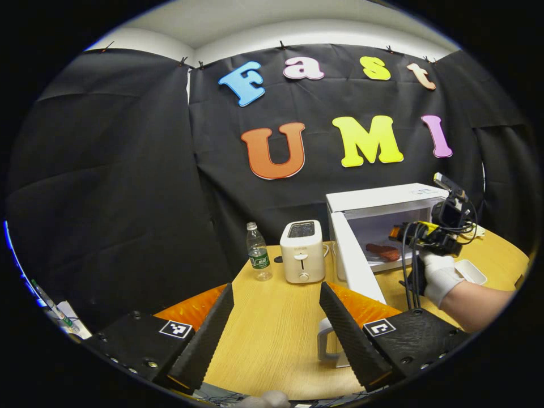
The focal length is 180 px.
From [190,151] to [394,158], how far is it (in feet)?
3.288

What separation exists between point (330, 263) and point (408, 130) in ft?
2.820

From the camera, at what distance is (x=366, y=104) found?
2.305 ft

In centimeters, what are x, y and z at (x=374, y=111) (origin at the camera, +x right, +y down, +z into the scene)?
(51.5, -54.4, 70.4)

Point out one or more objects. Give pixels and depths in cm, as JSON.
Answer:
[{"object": "desk", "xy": [270, 335], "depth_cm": 28.7}]

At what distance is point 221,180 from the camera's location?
822 mm

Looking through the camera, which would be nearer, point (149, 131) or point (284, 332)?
point (284, 332)

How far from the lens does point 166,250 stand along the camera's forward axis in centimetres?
64.7

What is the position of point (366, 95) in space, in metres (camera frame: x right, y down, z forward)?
(0.484, -0.651, 0.690)

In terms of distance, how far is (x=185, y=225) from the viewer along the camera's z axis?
28.81 inches

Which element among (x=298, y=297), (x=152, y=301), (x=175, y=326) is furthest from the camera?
(x=152, y=301)

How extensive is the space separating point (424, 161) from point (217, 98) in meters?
1.162

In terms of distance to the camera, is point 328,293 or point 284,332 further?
point 284,332

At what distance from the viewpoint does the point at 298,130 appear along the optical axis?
77.8 cm

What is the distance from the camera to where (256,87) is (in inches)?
30.02

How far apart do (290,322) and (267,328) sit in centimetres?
5.4

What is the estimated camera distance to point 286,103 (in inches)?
30.10

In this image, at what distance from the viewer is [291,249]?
0.453 meters
